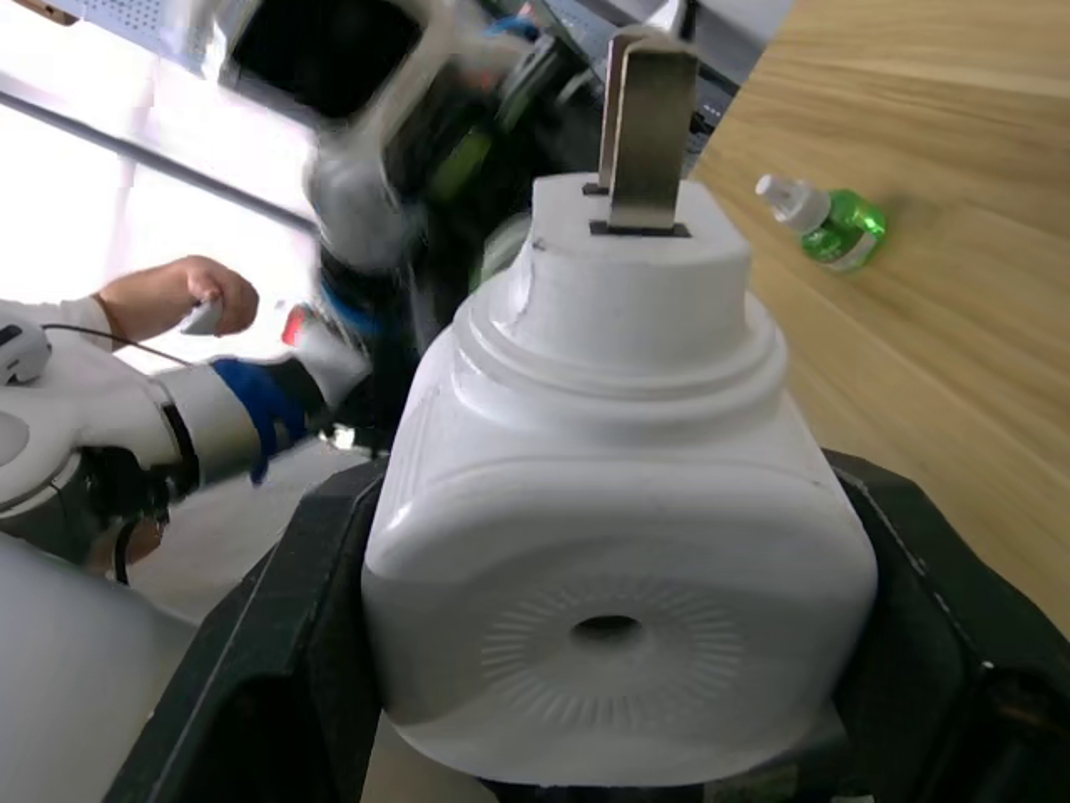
Prompt: If sunlight bounced off a mirror at the bottle located at (823, 223) and landed on the heater located at (619, 554), which way in the frame would the reflected light travel, right or left?
Response: left

Prompt: To grab the bottle located at (823, 223) from the side while staying clear of the heater located at (619, 554), approach from its right or left side, camera's view?
Response: right

Prompt: Suppose a depth sensor read the heater located at (619, 554) as exactly as far away as the bottle located at (823, 223), and the reading for the bottle located at (823, 223) was accurate. Was the reading for the heater located at (619, 554) too low or too high?
Response: too high

Prompt: A scanner reads this picture one horizontal line at a time, beginning with the bottom line. Which of the heater located at (619, 554) or the bottle located at (823, 223) does it reach first?
Response: the heater

